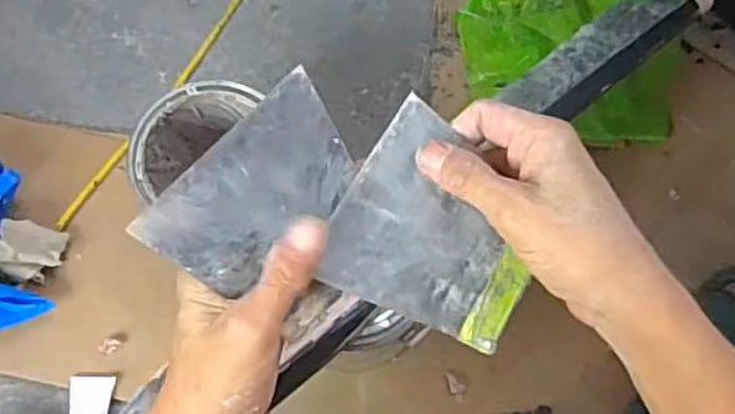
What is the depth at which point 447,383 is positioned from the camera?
32.35 inches

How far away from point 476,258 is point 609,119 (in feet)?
2.03

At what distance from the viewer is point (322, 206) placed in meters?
0.34

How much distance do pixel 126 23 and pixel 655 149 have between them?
746 millimetres

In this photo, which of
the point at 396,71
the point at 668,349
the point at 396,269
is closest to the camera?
the point at 668,349

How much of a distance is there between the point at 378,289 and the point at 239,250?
0.07 m

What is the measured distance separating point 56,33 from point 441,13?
537 millimetres

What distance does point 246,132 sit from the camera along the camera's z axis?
1.049 feet

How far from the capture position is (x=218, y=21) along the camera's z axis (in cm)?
98.9

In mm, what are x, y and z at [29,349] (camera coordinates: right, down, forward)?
(-408, 172, 850)

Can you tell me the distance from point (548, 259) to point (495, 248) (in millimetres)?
43

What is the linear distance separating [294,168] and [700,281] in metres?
0.70

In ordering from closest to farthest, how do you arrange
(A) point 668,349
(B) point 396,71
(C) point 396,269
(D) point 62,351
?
(A) point 668,349 < (C) point 396,269 < (D) point 62,351 < (B) point 396,71

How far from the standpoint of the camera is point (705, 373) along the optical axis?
294mm

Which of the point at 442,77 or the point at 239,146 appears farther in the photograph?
the point at 442,77

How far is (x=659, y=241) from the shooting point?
2.837 feet

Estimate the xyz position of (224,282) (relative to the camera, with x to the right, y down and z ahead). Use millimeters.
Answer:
(-66, 35, 324)

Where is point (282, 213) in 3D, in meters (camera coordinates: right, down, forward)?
(-0.040, 0.003, 0.334)

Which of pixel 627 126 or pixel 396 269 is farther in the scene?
pixel 627 126

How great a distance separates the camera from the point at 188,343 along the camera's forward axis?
317 mm

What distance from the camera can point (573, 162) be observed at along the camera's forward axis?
0.32 m

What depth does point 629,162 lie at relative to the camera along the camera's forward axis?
0.92 meters
